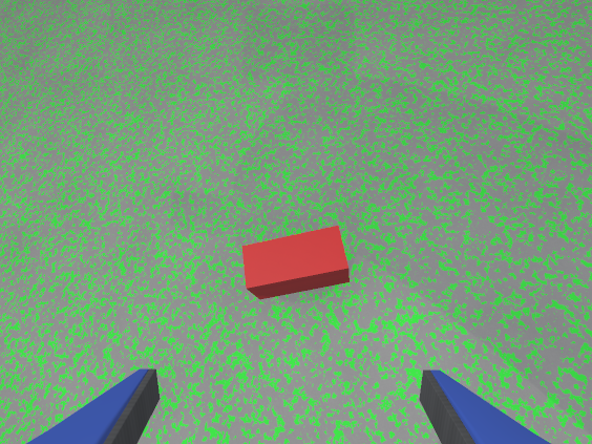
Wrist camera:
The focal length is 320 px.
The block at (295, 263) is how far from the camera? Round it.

About 18 cm.

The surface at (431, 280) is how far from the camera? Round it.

About 19 cm.

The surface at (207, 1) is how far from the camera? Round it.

About 35 cm.

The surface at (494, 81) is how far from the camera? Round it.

About 24 cm.

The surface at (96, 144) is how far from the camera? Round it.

About 28 cm.

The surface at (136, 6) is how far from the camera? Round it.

About 37 cm.

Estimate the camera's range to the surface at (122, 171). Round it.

About 27 cm.

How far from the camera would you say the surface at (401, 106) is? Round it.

About 25 cm.

